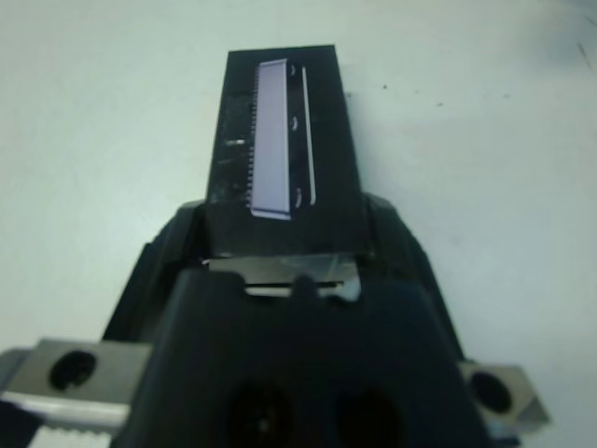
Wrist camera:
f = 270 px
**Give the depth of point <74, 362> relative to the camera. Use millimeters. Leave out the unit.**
51

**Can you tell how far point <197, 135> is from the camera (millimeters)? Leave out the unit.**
175

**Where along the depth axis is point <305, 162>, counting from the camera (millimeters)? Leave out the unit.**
103

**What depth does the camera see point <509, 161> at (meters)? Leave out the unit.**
0.149

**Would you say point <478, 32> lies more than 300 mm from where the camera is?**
no

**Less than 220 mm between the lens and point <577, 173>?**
yes

